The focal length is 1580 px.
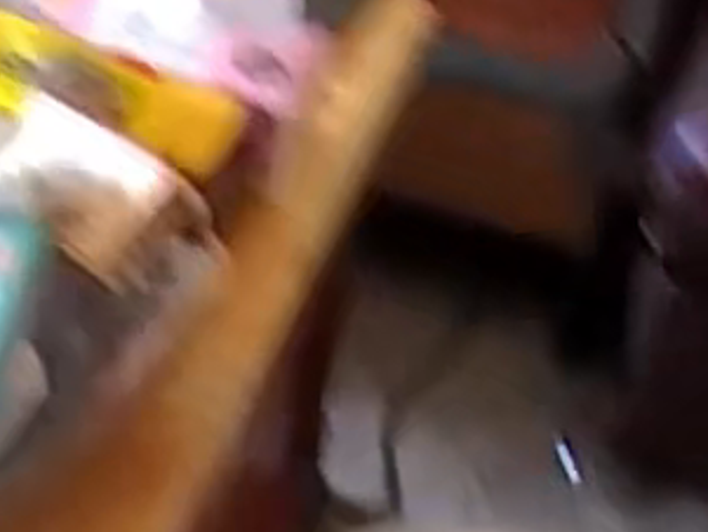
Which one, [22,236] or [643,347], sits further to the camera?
[643,347]

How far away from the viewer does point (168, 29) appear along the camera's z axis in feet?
3.147

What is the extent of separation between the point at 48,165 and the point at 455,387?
3.119ft

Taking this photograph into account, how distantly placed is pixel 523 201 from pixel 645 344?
0.258 metres

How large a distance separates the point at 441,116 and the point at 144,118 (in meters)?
0.754

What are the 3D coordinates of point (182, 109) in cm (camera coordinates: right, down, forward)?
(-9.5, -8.6, 86.7)

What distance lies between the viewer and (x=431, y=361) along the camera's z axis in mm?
1662

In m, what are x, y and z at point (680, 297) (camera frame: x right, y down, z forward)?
(0.288, 0.028, 1.422)

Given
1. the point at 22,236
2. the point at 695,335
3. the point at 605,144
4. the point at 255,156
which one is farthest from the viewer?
the point at 605,144

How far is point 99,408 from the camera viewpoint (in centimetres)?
74.0

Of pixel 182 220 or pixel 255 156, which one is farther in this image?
pixel 255 156

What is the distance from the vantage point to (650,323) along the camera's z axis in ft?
4.755

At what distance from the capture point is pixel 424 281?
177.9 centimetres

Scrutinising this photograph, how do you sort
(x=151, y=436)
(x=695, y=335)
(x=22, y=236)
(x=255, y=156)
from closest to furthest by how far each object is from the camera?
(x=22, y=236)
(x=151, y=436)
(x=255, y=156)
(x=695, y=335)

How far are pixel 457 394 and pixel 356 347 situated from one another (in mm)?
120

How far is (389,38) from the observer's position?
112.1cm

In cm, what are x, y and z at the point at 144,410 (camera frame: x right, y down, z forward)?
(-10.3, 7.1, 77.3)

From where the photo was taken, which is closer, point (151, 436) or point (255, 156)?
point (151, 436)

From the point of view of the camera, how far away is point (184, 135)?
855 millimetres

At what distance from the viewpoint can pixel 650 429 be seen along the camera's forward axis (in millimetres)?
1505

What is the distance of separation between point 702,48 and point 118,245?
0.904 metres

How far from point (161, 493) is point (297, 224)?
22.0cm

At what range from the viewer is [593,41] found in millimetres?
1498
